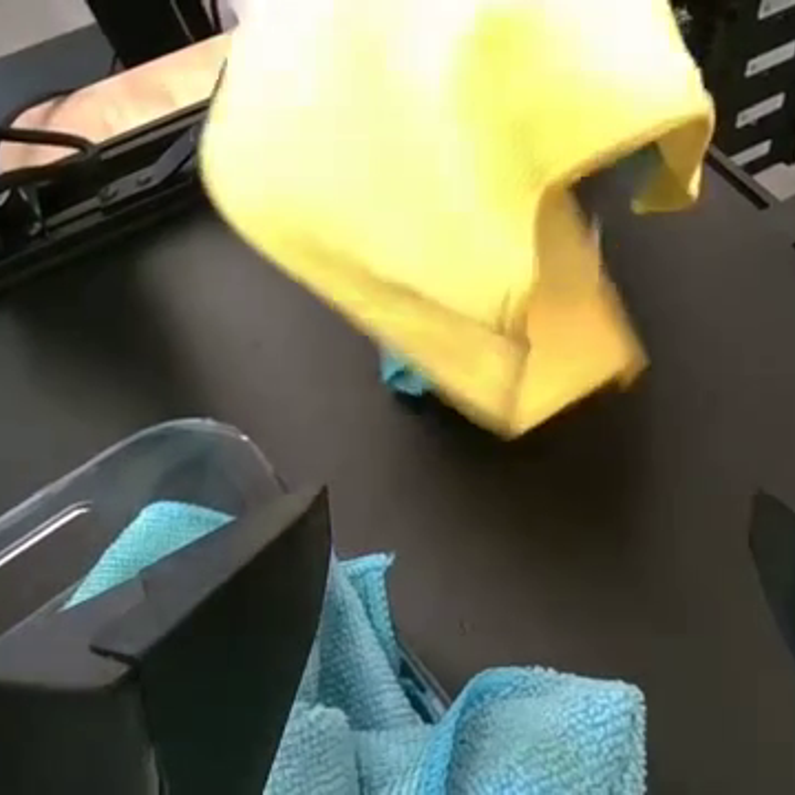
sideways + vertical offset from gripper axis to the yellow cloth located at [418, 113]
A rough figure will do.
Left 3 cm, then up 6 cm.
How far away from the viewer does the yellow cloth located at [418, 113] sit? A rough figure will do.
~20 cm.
